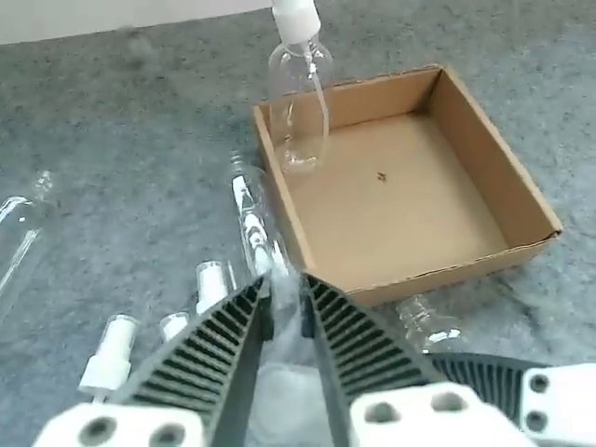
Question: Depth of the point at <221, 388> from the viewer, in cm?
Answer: 8.7 centimetres.

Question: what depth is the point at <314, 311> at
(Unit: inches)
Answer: Somewhere near 4.6 inches.

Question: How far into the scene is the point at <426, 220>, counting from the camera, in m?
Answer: The point at <426, 220> sits about 0.290 metres away.

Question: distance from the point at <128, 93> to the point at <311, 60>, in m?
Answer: approx 0.183 metres

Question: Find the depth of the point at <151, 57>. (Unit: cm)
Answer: Roughly 37.3 centimetres.

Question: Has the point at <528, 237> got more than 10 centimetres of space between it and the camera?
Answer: Yes.

